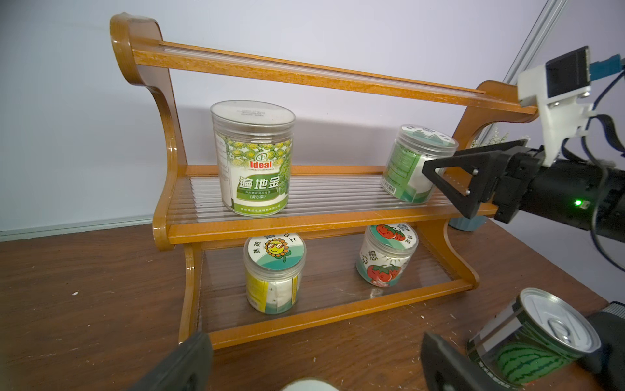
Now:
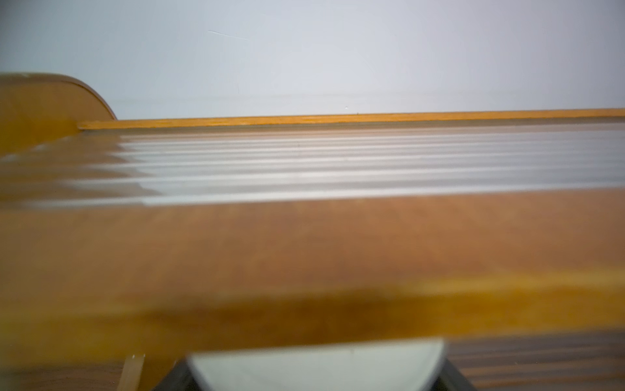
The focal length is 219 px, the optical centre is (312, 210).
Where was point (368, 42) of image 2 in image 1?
[282, 25]
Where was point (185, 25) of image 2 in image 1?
out of view
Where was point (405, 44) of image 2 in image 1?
[303, 31]
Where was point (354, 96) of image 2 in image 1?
[276, 57]
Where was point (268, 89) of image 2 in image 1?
[221, 42]
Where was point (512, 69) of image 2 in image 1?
[360, 57]
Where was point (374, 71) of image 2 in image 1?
[287, 43]
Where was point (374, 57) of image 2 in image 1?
[286, 35]
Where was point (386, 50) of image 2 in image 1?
[293, 32]
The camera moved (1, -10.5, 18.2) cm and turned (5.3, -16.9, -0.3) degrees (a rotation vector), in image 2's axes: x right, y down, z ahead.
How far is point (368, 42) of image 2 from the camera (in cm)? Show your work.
In image 1: (282, 25)
Lens distortion: small, but non-square pixels can throw off triangulation
Depth by eye ~ 21.2 cm
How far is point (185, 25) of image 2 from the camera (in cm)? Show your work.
In image 1: out of view, so can't triangulate
Depth by eye ~ 19.0 cm
